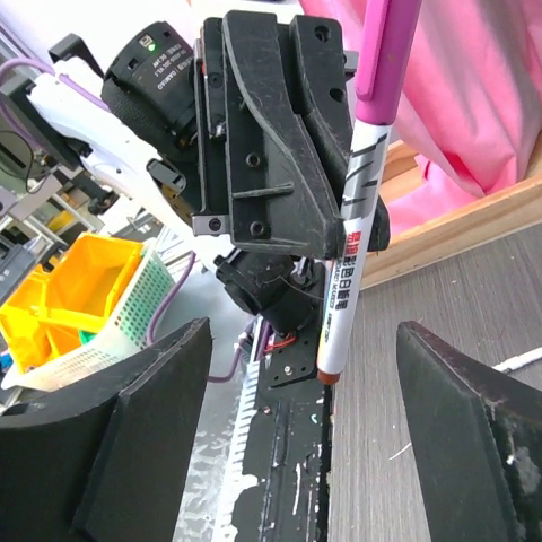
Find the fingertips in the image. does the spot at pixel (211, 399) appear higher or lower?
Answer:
lower
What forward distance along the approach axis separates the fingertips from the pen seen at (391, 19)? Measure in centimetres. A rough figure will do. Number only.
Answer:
3
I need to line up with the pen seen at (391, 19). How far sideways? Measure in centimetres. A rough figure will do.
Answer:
right: 2
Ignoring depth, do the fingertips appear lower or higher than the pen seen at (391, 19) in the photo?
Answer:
lower
